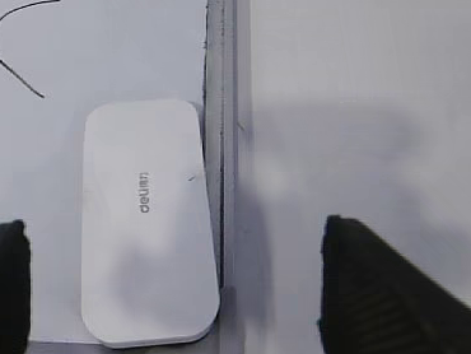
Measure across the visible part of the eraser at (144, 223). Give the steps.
True span: about 6.2 cm
Endpoints: (82, 228), (210, 219)
Span in pixels = sqrt((210 - 82)^2 + (228 - 219)^2) = 128 px
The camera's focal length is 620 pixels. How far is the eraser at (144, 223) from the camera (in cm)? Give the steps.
Distance = focal length * true span / span in pixels = 620 * 6.2 / 128 = 30.0 cm
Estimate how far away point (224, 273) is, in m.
0.32
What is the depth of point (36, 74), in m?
0.40
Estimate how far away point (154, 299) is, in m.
0.28
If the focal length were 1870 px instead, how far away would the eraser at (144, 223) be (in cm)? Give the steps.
Distance = focal length * true span / span in pixels = 1870 * 6.2 / 128 = 90.6 cm
